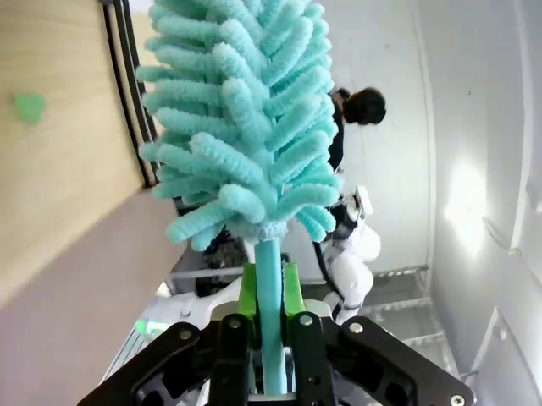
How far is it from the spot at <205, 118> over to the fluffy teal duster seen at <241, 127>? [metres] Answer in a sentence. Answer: The vector from the spot at <205, 118> to the fluffy teal duster seen at <241, 127> has a length of 0.013m.
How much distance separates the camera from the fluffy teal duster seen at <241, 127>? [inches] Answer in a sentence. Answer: The estimated depth of the fluffy teal duster seen at <241, 127> from the camera is 3.8in.
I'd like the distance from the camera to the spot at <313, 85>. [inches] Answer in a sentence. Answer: The spot at <313, 85> sits 3.8in from the camera.
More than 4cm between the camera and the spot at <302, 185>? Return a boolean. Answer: true
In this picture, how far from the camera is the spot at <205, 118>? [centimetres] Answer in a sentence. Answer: The estimated depth of the spot at <205, 118> from the camera is 9.8cm.
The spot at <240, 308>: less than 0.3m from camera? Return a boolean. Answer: true
